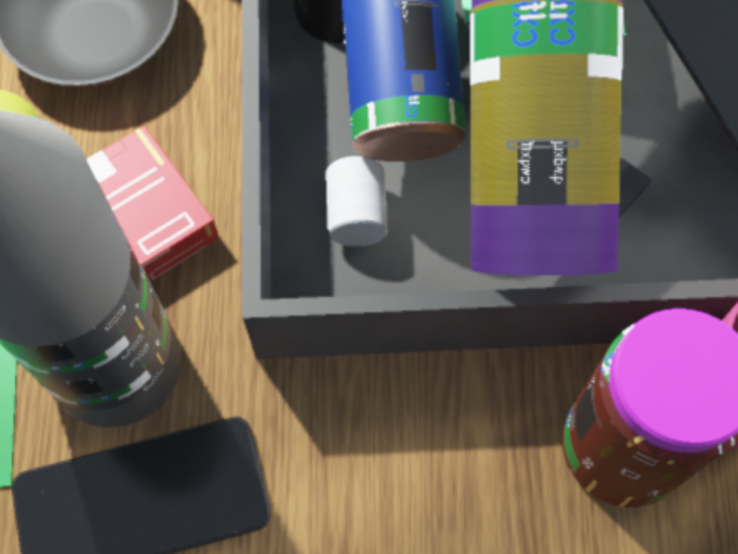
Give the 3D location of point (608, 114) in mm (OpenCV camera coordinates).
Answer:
(136, -92, 597)

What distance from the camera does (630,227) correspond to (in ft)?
2.354

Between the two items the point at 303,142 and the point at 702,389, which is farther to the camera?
the point at 303,142

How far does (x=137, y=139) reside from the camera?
718mm

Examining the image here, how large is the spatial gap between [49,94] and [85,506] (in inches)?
12.26

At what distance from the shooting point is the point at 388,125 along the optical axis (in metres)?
0.646

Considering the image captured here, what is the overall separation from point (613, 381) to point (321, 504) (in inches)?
8.37

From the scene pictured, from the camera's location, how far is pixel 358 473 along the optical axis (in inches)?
25.70

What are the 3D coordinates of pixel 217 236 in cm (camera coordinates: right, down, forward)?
(-10.4, -2.8, 71.4)

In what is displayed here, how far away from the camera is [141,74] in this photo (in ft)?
2.537

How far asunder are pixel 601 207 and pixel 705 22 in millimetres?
181

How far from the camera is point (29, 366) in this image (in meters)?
0.563

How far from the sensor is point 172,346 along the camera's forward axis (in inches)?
25.72

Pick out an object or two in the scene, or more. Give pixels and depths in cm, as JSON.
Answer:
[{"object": "box", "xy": [152, 202], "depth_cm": 69.8}, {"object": "jar", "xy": [660, 407], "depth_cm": 51.9}, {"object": "bowl", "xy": [84, 9], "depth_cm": 79.2}, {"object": "bottle", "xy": [32, 249], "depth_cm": 44.8}]

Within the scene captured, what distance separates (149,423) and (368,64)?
0.268 m

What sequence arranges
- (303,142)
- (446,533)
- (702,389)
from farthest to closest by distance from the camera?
(303,142)
(446,533)
(702,389)

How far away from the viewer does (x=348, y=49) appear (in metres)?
0.679
